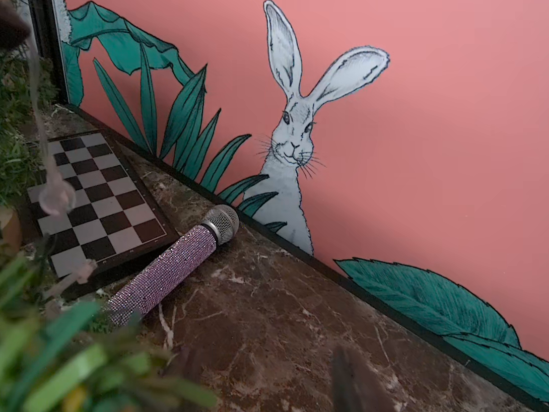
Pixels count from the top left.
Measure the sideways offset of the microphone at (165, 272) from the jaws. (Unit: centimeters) Approximately 11.3 cm left.
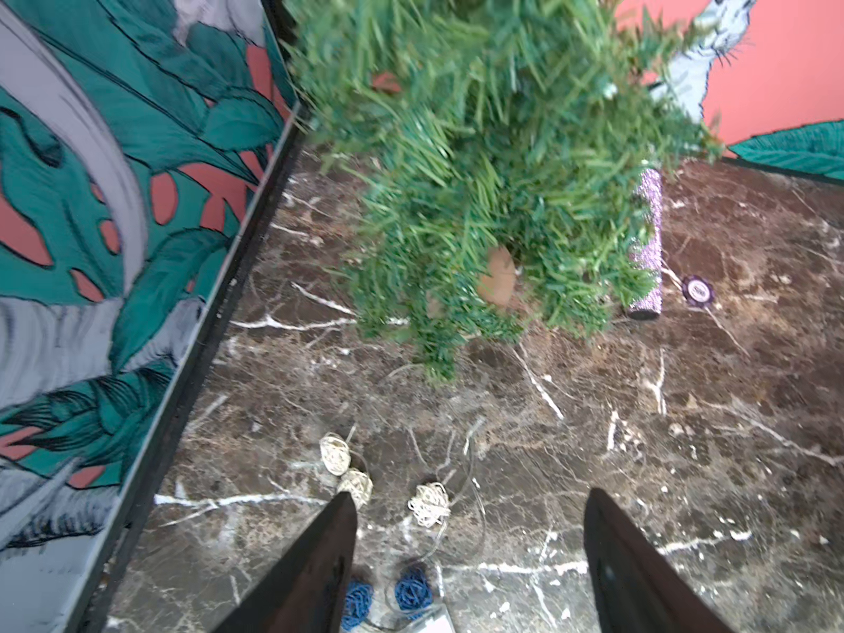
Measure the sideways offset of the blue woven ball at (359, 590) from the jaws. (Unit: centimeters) Approximately 9.2 cm left.
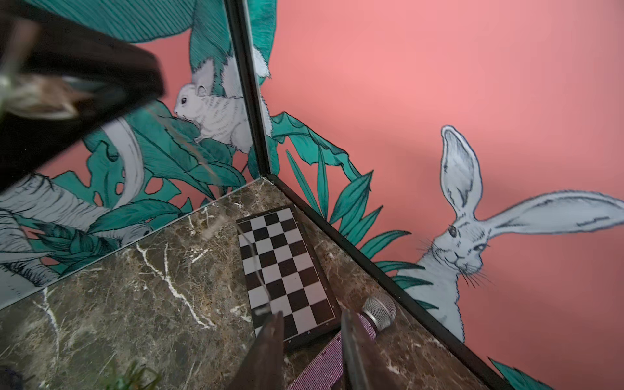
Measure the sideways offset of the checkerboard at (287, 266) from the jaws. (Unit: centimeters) Approximately 4.6 cm left.
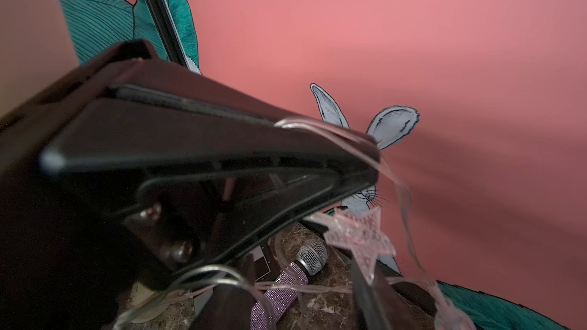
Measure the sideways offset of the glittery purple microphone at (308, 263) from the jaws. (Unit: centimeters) Approximately 1.3 cm right.
